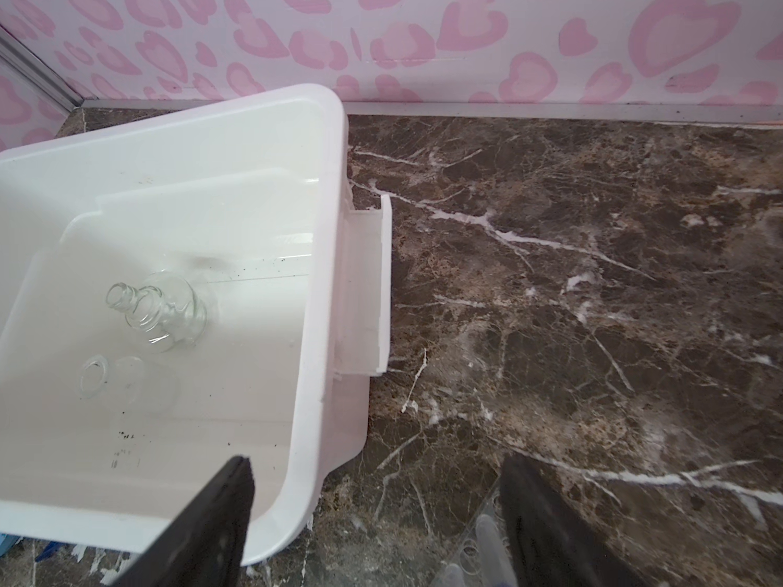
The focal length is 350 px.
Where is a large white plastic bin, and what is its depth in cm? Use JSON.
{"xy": [211, 194], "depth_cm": 30.4}
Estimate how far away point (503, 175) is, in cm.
35.8
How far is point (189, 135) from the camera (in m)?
0.248
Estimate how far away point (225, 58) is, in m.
0.475
